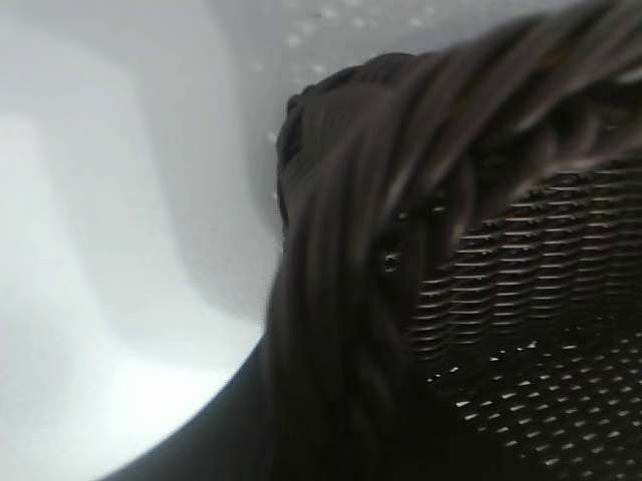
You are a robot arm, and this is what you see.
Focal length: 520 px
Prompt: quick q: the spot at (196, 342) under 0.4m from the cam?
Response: yes

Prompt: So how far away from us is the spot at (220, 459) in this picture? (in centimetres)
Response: Roughly 6.4cm.

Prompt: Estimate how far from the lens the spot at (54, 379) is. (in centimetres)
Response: The depth is 17.4cm.

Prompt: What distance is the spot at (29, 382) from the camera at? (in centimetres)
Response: The camera is 17.2cm from the spot at (29, 382).

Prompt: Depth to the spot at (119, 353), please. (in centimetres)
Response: 17.8cm or so.

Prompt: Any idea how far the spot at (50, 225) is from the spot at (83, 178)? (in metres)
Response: Close to 0.018m.

